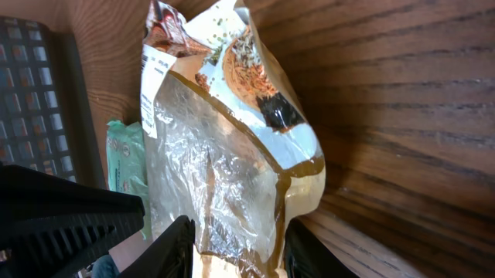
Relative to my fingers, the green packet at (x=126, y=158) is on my left.
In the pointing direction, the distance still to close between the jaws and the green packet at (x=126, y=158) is 0.14 meters.
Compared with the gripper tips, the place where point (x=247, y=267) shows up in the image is lower.
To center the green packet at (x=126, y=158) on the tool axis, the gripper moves 0.12 meters to the left and 0.05 meters down.
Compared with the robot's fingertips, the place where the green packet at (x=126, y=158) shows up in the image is higher.
